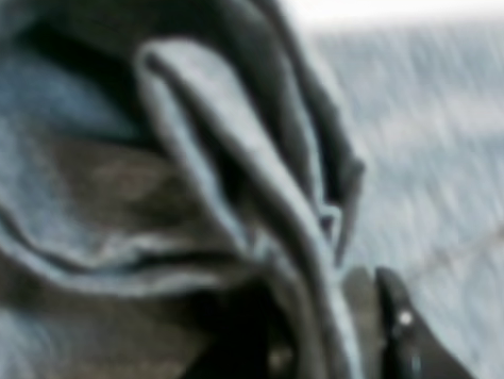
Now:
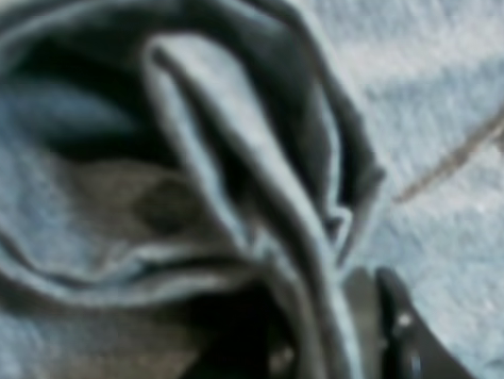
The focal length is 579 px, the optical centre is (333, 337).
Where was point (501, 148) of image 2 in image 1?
out of view
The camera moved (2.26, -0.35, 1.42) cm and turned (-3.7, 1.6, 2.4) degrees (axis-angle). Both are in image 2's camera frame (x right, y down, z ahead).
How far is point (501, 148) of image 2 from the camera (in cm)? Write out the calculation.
Same point in image 1: out of view, so can't triangulate
Depth by eye ≈ 13.3 cm
